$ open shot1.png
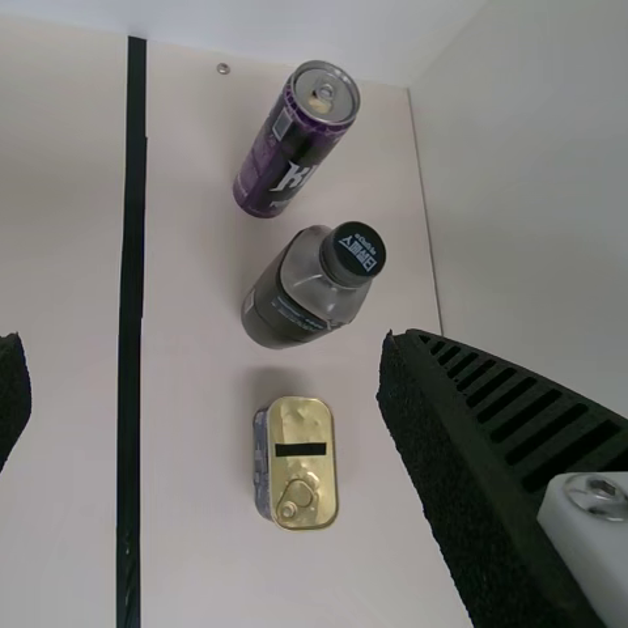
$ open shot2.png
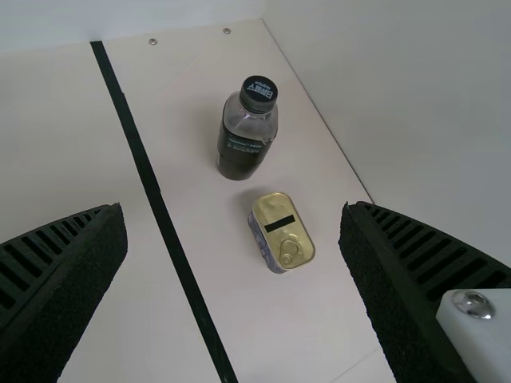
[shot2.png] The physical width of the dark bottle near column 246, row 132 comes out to 7 centimeters.
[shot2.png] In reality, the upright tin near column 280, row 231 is 6 centimeters wide.
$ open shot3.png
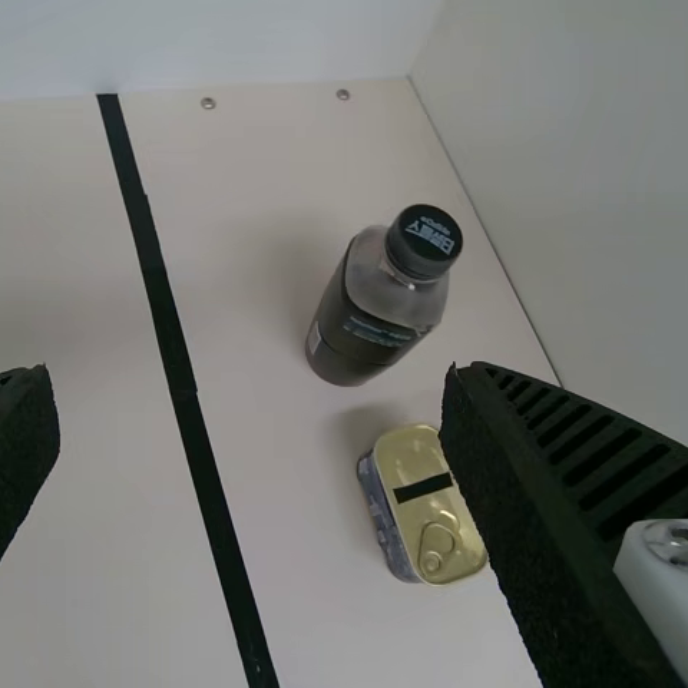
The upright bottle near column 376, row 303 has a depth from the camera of 33 centimeters.
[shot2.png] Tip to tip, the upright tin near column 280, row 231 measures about 10 centimeters.
